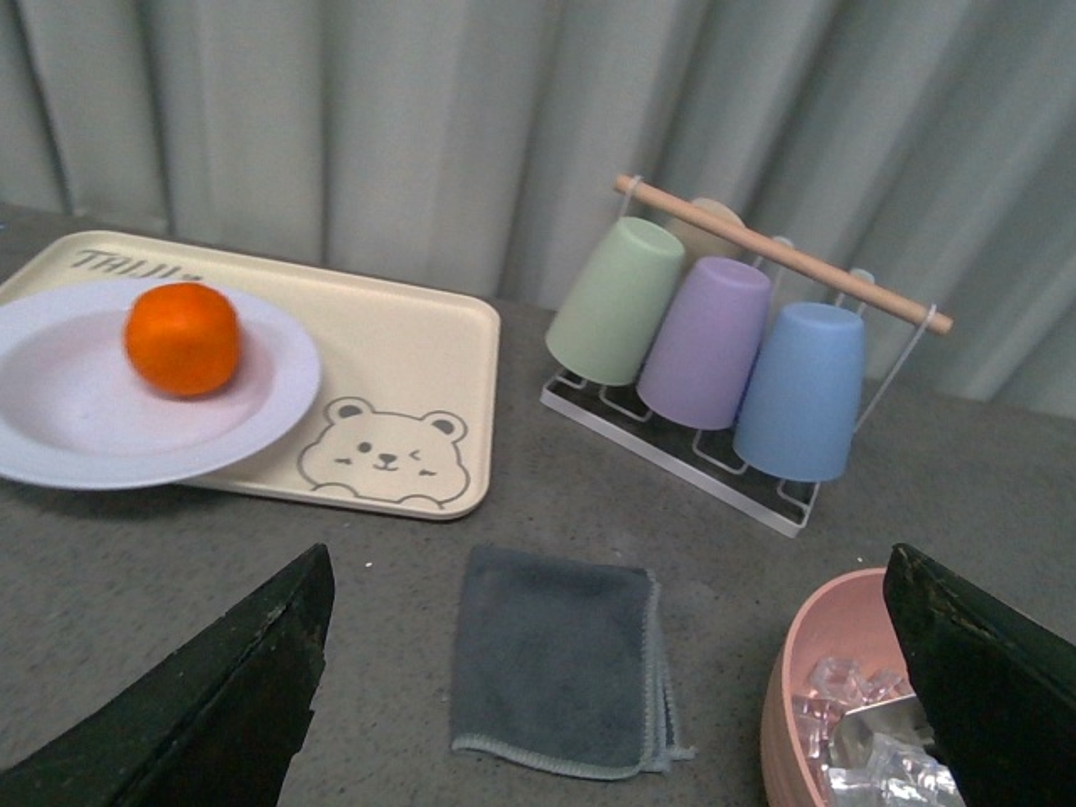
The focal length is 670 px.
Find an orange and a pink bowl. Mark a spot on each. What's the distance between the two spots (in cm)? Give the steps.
Orange: at (182, 337), depth ≈ 43.1 cm
Pink bowl: at (841, 708), depth ≈ 34.4 cm
Gap in the image plane ≈ 43.7 cm
Depth gap = 43.1 − 34.4 = 8.7 cm
Straight-line distance = √(gap in the image plane² + depth gap²) = √(43.7² + 8.7²) = 44.6 cm
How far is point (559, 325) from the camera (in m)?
0.512
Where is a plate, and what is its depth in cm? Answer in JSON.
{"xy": [68, 422], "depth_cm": 43.7}
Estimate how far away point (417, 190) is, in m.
0.606
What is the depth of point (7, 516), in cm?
38.0
